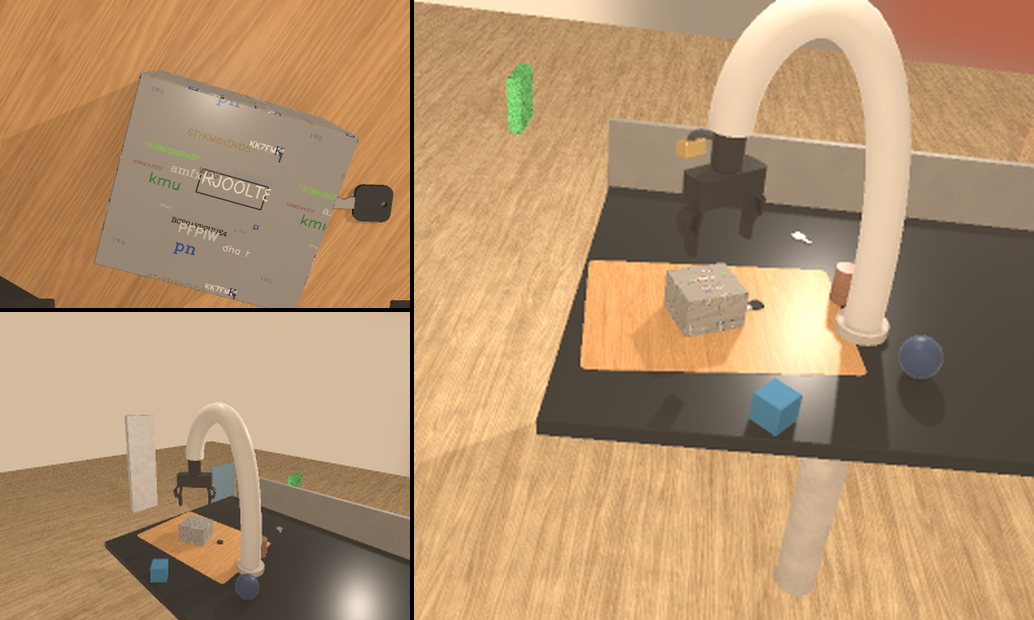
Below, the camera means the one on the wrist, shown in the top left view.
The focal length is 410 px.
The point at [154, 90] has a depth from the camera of 7 in.
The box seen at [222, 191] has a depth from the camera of 8 in.
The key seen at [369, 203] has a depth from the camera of 10 in.
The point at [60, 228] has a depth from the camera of 11 in.
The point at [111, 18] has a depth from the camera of 10 in.
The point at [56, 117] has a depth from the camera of 10 in.
